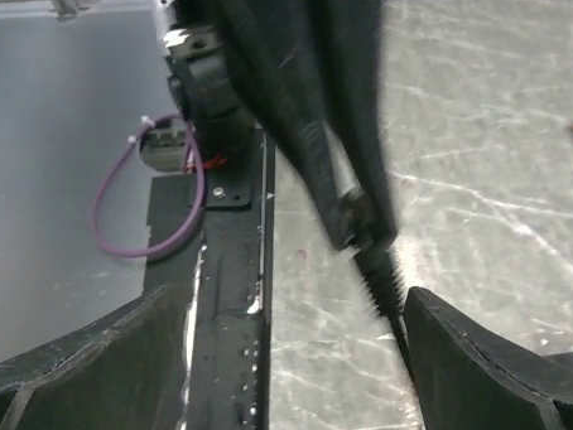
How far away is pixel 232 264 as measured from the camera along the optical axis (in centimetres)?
51.6

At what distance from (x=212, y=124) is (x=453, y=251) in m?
0.28

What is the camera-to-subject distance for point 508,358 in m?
0.09

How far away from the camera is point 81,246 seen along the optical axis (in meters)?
0.54

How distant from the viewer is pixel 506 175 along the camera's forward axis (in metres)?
0.55

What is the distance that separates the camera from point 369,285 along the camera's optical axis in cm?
15.5

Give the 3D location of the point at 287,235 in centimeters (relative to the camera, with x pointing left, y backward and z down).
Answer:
(-0.1, -53.1, 2.2)

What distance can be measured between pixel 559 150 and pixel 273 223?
13.36 inches

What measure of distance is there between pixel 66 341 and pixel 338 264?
0.42 meters

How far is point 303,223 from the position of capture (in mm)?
537

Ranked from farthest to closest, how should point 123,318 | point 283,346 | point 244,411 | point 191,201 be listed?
point 191,201 > point 283,346 > point 244,411 > point 123,318

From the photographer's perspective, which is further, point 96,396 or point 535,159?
point 535,159

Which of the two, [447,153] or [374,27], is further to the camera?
[447,153]

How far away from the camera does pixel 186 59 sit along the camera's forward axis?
1.522 feet

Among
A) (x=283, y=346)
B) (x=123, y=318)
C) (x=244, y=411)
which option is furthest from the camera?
(x=283, y=346)

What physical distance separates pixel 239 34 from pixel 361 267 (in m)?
0.08

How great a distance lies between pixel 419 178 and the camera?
0.56m

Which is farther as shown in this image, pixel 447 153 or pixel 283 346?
pixel 447 153

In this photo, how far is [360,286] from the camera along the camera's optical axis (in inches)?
19.35

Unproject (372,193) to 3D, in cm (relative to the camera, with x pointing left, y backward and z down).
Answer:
(-2.7, -15.4, -0.7)

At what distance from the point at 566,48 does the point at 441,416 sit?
687 mm

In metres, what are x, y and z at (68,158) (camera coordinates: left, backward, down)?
(0.261, -0.610, -0.068)

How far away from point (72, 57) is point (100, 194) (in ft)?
0.83
